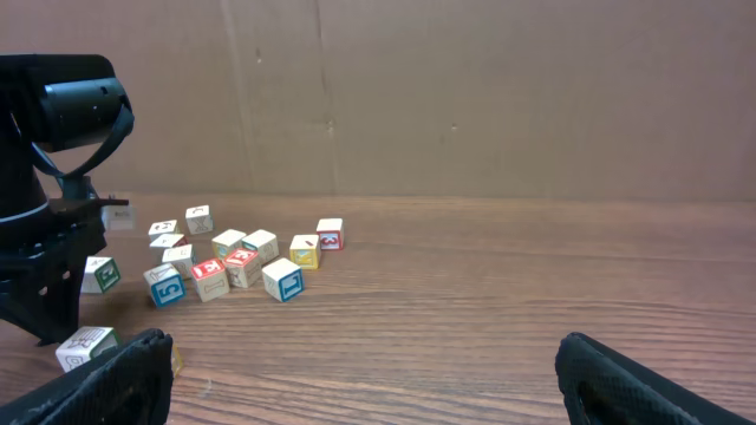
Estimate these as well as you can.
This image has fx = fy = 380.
Query: remaining end effector advance to the lettered cube located at 305,242? Tell me briefly.
Result: Around 32.3cm to go.
Query: Which way is the animal cube located at 92,340 from the fingertips, left or right, and how far? Tell me briefly.
Result: Something like 23.9cm to the left.
Query: What left-right shift would put the TCP in line with the lettered cube located at 305,242? Tell me briefly.
Result: 8.4cm to the left, approximately.
Query: I need to line up with the A-lettered cube located at 208,272. How far sideways? Tell me briefly.
Result: Approximately 17.8cm to the left.
Query: Depth to the A-lettered cube located at 208,272, please. Tell me briefly.
Result: 40.4cm from the camera.
Query: From the camera, how far is the animal cube located at 92,340? Tell me briefly.
Result: About 32.0cm from the camera.
